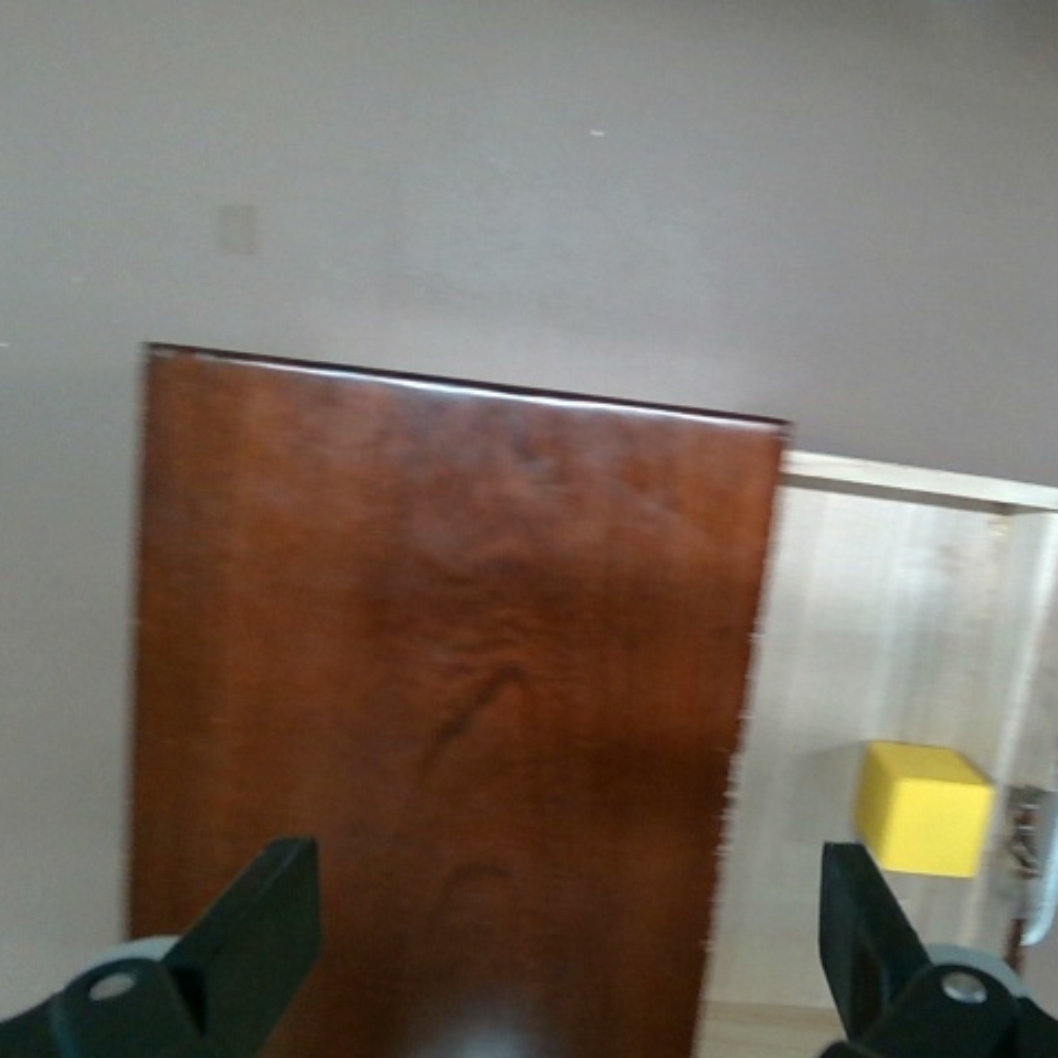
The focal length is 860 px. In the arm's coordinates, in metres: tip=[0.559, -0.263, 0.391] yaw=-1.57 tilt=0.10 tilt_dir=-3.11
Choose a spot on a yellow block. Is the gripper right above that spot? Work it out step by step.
Yellow block: pixel (920, 803)
Going straight down, the gripper lands at: (599, 607)
Offset right in the image ≈ 0.153 m
Offset up in the image ≈ -0.114 m
Image right, in the arm's axes = (cos(yaw), sin(yaw)) = (cos(-1.57), sin(-1.57)) = (0.001, -1.000)
Image up, in the arm's axes = (-sin(yaw), cos(yaw)) = (1.000, 0.001)
Move = offset right · image right + offset up · image up = 0.153 · (0.001, -1.000) + (-0.114) · (1.000, 0.001) = (-0.114, -0.153) m
New position = tip + move = (0.559, -0.263) + (-0.114, -0.153) = (0.445, -0.416) m
Distance to move = √((-0.114)² + (-0.153)²) = 0.191 m
Lined up (within 0.02 m)? 0.191 ≥ 0.02, so no
